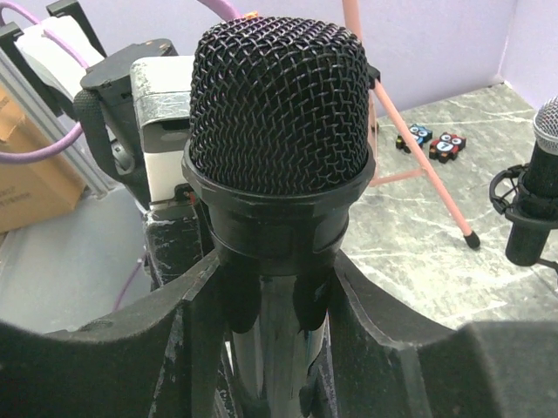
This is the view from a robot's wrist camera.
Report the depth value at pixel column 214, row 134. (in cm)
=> Around 8.8 cm.
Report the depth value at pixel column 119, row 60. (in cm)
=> Around 21.5 cm.
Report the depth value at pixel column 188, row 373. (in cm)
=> Around 8.7 cm.
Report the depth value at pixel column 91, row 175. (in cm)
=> Around 92.9 cm.
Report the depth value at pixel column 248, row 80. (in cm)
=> Around 7.9 cm.
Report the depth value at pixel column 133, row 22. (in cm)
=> Around 69.9 cm.
